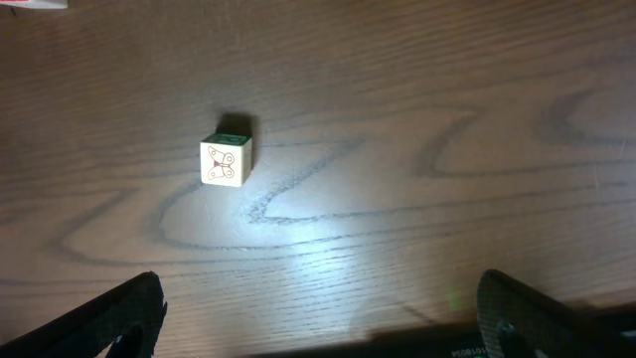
Does the block near (226, 148) sit on the left-hand side of the gripper in this picture?
Answer: yes
How far ahead of the fingertips, in the direction they point, is the block near (226, 148), in inches?
Answer: 5.4 inches
